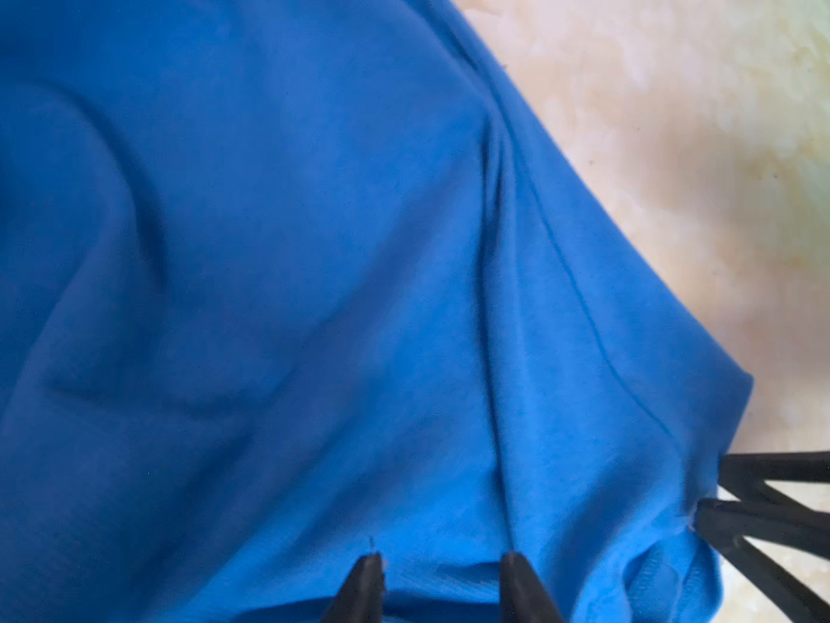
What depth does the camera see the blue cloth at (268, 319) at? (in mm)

About 138 mm.

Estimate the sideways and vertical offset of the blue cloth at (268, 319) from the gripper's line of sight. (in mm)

57 mm left / 35 mm up.

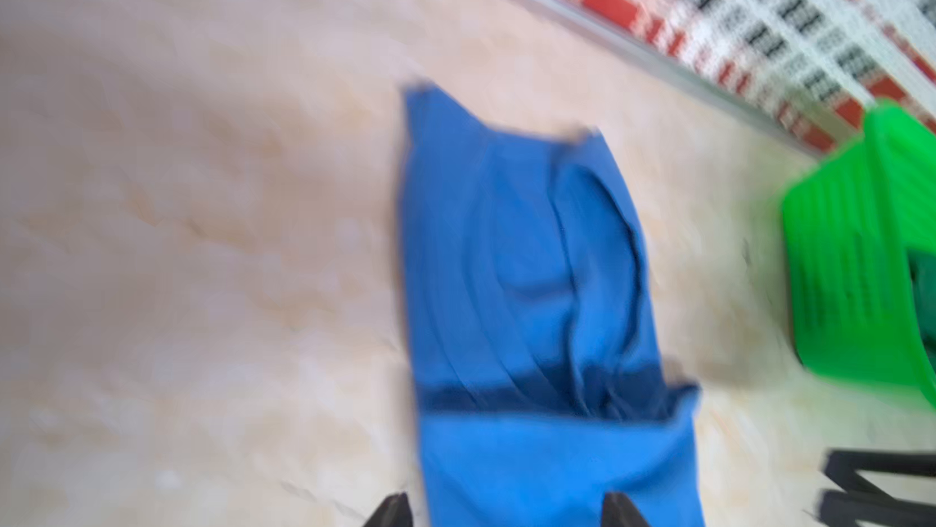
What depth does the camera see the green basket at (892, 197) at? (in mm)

About 299 mm.

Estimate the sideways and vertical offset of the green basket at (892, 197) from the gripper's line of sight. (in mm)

312 mm right / 22 mm up.

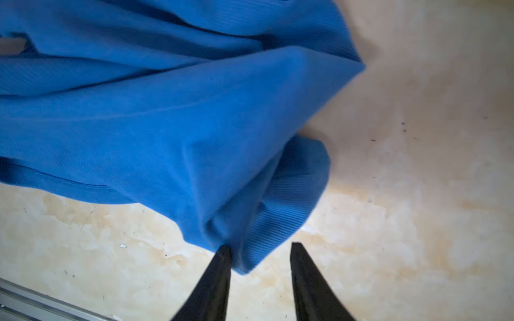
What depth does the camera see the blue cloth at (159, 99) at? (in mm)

About 107 mm.

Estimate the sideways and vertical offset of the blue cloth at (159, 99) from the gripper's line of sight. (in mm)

58 mm left / 68 mm up.

